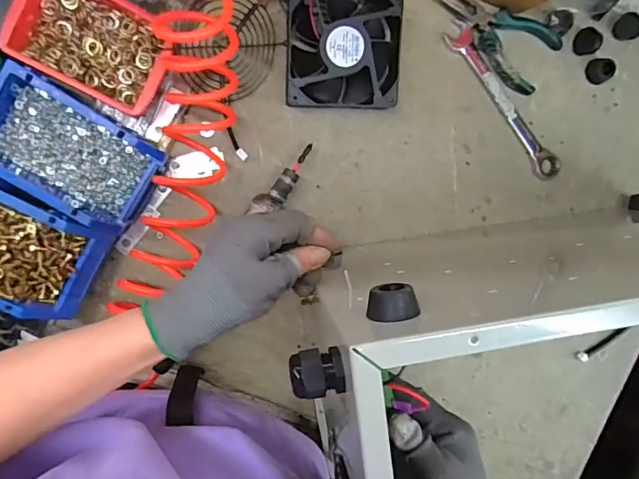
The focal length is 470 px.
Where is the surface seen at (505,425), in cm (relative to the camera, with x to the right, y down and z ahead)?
(24.0, 24.1, 61.3)

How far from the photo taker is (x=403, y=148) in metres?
0.56

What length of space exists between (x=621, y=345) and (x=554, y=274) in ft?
0.45

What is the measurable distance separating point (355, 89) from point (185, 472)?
40.8 cm

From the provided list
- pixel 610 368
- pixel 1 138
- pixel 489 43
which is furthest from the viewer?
pixel 610 368

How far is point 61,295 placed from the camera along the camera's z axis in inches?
18.61

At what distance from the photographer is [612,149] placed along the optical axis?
0.60 metres

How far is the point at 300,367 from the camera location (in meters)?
0.27

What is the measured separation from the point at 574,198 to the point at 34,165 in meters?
0.63

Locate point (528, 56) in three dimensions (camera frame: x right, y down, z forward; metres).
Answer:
(0.248, -0.218, 0.563)

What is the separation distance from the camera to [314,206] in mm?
557

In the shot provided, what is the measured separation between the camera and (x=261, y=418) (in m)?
0.46

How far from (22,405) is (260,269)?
17.2 centimetres

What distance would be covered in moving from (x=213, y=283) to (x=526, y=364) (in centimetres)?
46.5

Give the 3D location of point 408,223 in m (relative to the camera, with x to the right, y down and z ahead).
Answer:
(0.108, -0.019, 0.571)

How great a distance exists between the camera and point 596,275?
594 mm

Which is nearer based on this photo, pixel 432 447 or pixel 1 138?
pixel 432 447

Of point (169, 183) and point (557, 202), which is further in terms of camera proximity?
point (557, 202)

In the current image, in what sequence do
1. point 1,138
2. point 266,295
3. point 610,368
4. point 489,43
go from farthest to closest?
point 610,368 > point 489,43 > point 1,138 > point 266,295

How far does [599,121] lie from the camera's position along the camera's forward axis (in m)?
0.59

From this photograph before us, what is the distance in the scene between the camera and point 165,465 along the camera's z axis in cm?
30.2

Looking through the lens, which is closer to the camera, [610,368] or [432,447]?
[432,447]

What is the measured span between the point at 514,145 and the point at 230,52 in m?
0.36
